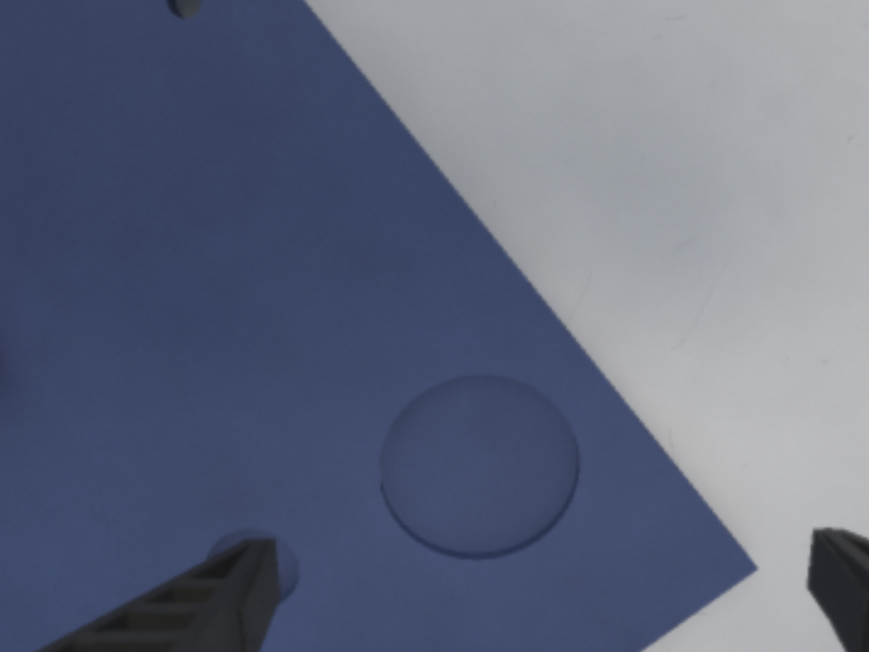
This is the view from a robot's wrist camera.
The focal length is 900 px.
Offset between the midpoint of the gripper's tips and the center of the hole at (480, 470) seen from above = 0.5 inches
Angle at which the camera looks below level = 76°
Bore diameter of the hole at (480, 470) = 1.9 inches
